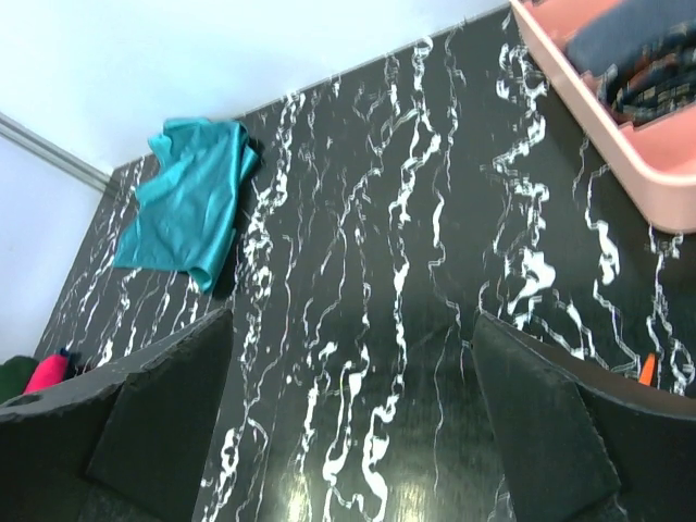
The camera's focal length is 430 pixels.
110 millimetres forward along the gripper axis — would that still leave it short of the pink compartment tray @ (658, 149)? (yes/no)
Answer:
Yes.
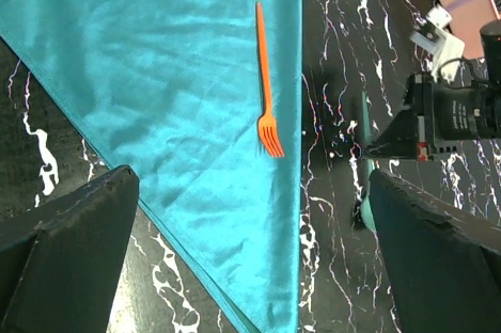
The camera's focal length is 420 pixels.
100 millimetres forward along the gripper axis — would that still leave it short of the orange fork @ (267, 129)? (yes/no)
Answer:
Yes.
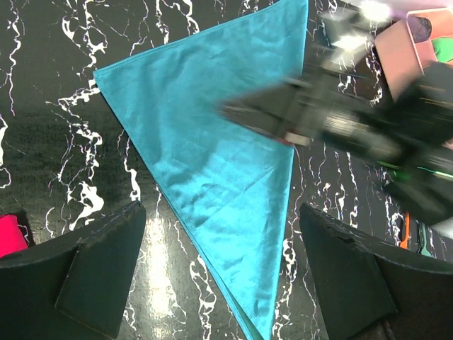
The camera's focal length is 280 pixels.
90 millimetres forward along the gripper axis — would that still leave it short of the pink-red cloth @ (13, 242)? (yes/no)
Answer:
No.
